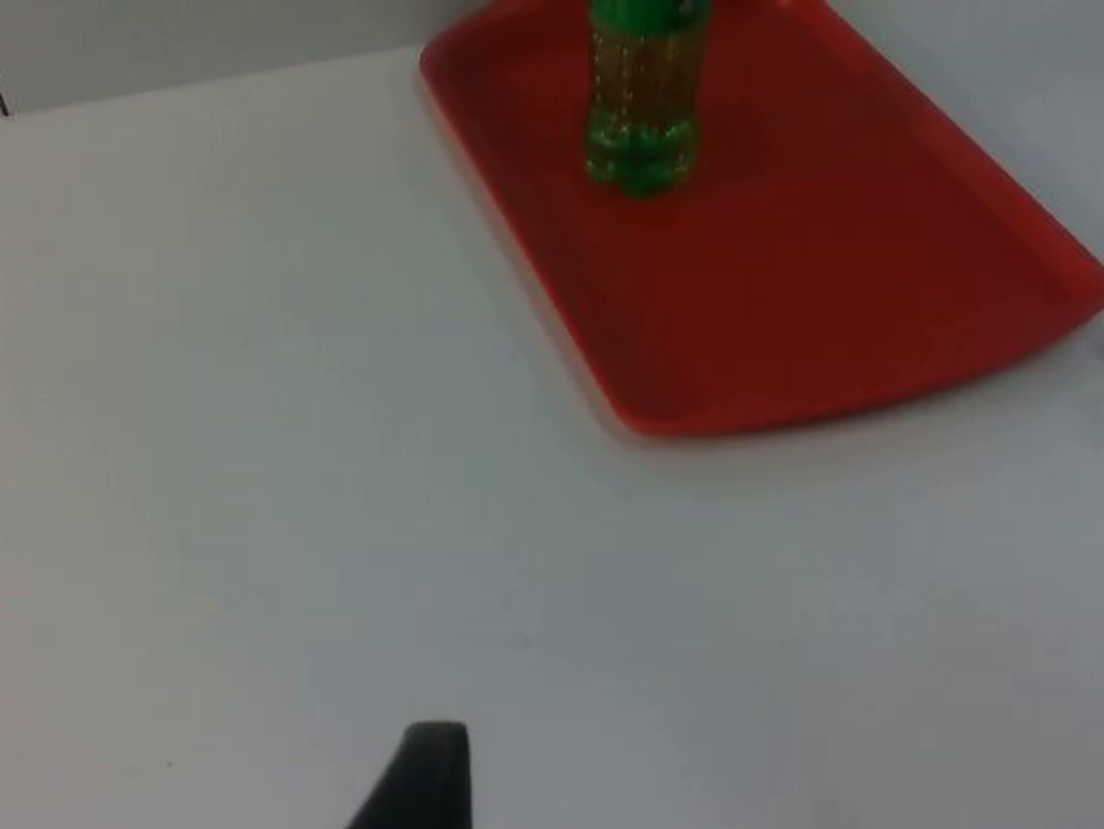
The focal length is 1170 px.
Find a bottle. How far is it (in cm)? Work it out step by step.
Pixel: (648, 42)
Edge pixels: (592, 94), (695, 98)
Span in the image = √((695 - 592)² + (98 - 94)²) = 103 px
Actual span ≈ 5.2 cm
Distance from the camera = focal length × actual span / span in the image = 1170 × 5.2 / 103 = 59.1 cm
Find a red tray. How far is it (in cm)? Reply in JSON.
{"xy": [847, 258], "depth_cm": 59.2}
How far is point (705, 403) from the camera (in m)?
0.530
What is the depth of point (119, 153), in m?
0.668
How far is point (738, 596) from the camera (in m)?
0.467
